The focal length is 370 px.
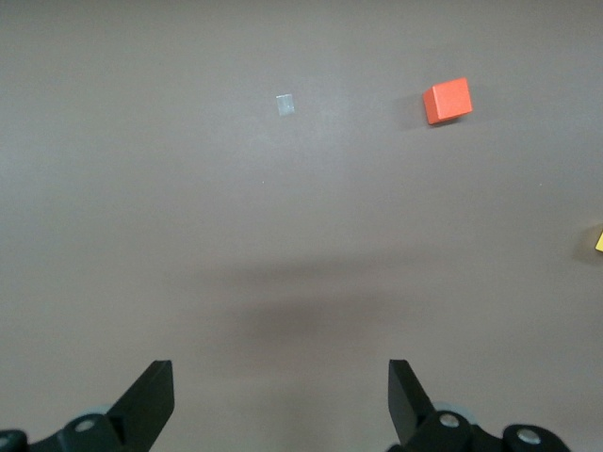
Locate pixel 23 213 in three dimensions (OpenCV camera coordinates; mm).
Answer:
(-470, -28, 604)

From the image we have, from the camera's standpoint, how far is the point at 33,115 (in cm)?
58.0

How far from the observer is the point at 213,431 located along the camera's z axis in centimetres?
65.7

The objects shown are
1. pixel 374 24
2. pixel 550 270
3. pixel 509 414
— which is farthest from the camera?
pixel 509 414

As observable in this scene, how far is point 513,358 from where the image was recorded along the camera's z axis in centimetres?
62.6

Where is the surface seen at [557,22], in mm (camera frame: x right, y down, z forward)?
(380, -313, 545)

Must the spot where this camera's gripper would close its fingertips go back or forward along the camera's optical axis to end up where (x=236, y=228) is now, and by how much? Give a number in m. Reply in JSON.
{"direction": "forward", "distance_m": 0.437}

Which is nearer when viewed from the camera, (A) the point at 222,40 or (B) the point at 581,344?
(A) the point at 222,40

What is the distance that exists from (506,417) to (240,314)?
0.505 m

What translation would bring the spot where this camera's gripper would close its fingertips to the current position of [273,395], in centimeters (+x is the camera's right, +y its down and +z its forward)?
(-4.4, 23.0, 48.0)

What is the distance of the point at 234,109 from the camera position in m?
0.573

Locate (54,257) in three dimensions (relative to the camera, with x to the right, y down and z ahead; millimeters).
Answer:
(-424, 47, 614)

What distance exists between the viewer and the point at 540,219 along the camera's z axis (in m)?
0.589

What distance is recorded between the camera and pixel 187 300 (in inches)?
24.44

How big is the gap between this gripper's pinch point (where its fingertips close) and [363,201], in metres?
0.452

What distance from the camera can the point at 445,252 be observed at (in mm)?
600

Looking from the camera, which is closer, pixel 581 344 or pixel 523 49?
pixel 523 49

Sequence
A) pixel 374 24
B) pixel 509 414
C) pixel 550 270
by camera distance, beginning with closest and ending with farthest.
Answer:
pixel 374 24 < pixel 550 270 < pixel 509 414

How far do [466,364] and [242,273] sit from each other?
0.418 meters

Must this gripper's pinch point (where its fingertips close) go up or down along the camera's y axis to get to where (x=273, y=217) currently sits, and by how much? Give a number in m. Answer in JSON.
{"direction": "up", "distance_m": 0.082}

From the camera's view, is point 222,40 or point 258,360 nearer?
point 222,40

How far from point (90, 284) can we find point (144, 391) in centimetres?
58.6

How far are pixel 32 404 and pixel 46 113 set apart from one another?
513 millimetres

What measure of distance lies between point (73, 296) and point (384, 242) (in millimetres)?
537

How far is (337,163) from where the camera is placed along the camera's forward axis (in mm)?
582

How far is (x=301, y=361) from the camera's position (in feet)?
2.077

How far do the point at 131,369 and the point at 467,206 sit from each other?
640 millimetres
